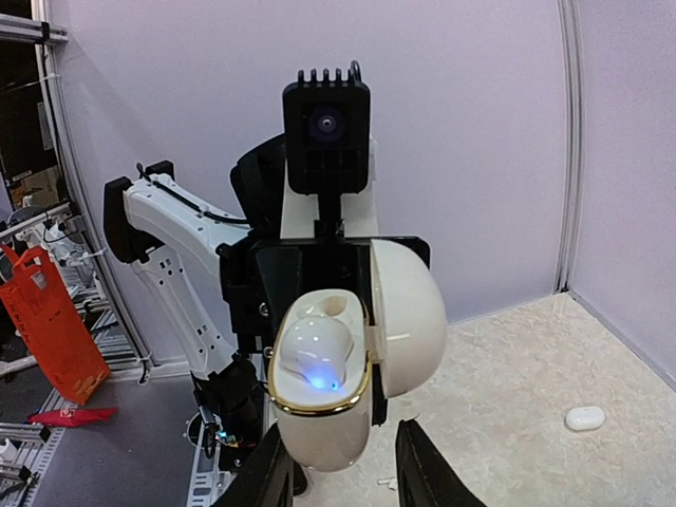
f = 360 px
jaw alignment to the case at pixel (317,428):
left by 0.6 cm / up by 2.7 cm
